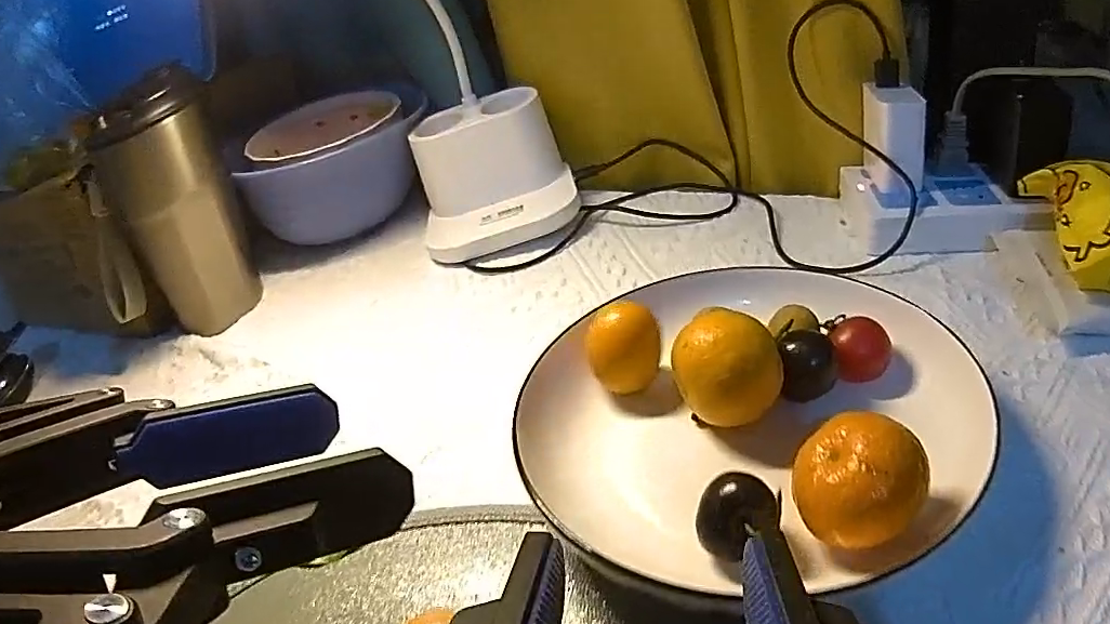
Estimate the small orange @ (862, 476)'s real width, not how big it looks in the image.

Somewhere near 0.043 m.

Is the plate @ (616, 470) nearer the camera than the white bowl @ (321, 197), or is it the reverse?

The plate, I think.

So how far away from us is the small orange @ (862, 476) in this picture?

It's about 0.189 m away.

